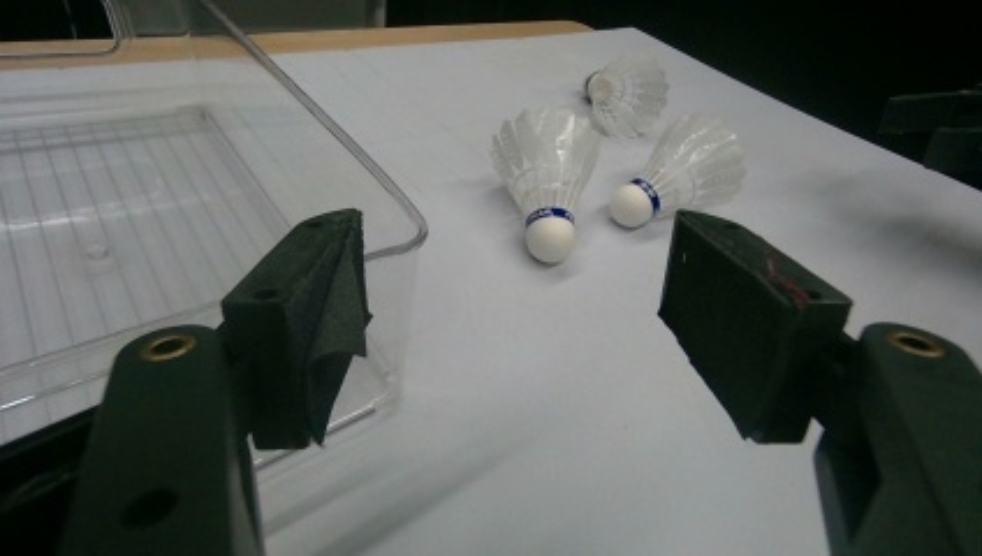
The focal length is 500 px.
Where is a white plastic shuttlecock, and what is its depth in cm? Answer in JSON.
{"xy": [547, 142], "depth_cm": 26.7}
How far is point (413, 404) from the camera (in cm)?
18.7
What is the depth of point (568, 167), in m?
0.267
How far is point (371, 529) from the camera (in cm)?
15.2
